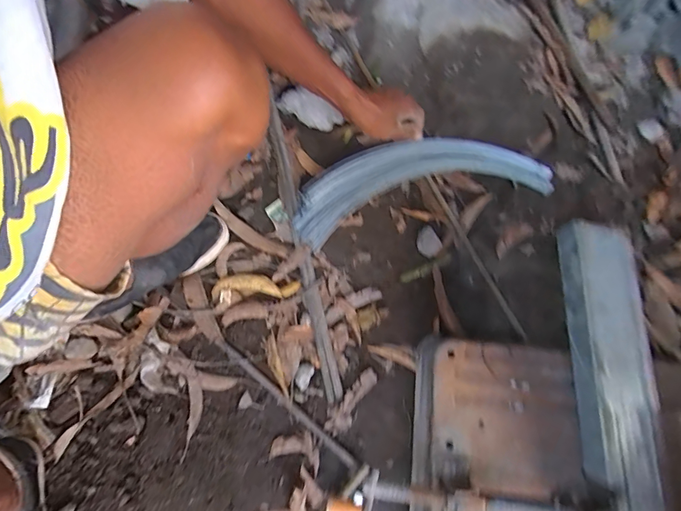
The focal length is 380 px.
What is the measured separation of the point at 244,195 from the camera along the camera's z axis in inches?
25.66

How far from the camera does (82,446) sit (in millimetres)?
509

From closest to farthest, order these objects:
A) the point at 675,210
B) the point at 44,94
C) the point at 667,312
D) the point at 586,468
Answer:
the point at 44,94
the point at 586,468
the point at 667,312
the point at 675,210

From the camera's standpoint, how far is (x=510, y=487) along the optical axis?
44.4 cm

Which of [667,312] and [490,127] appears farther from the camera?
[490,127]

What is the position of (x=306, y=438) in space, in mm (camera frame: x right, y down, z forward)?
(-47, 253, 527)

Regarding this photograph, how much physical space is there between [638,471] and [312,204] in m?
0.518

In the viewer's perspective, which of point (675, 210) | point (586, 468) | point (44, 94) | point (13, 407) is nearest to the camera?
point (44, 94)

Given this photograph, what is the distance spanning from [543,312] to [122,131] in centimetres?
59.9

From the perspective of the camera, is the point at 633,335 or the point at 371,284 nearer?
the point at 633,335

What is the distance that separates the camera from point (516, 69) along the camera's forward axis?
0.741 m

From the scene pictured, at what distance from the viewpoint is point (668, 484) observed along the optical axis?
410 millimetres

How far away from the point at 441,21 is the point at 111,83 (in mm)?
649

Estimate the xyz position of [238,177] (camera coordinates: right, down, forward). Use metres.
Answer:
(-0.176, -0.134, 0.659)

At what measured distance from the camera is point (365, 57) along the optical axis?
0.750 meters

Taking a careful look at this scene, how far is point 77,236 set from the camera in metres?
0.321

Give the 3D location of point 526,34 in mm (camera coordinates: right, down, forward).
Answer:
(360, -430, 742)

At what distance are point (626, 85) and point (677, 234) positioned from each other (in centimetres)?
34.3

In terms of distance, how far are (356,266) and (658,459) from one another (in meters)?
0.433

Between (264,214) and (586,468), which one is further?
(264,214)

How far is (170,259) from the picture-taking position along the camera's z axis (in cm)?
56.4

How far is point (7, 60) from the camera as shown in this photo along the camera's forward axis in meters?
0.220

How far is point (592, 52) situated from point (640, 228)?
39.3 centimetres
